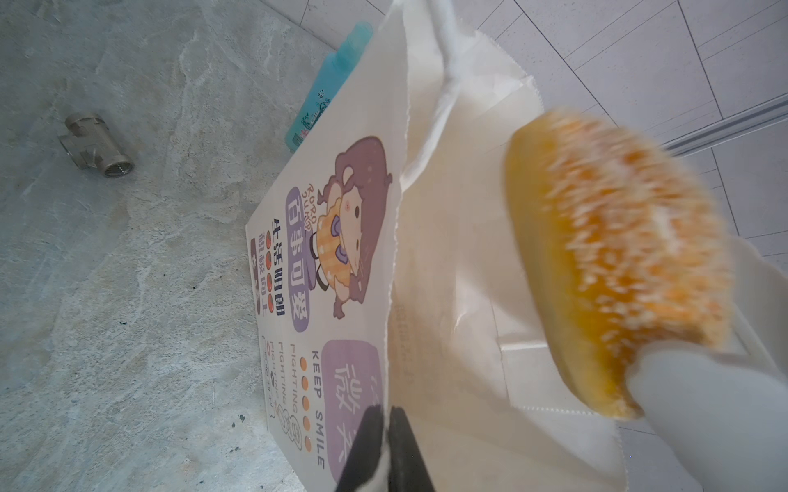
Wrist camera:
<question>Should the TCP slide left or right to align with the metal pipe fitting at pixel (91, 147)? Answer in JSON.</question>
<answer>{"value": "left"}</answer>
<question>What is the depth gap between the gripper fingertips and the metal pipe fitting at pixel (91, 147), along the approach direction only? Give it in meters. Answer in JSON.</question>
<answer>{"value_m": 0.194}</answer>
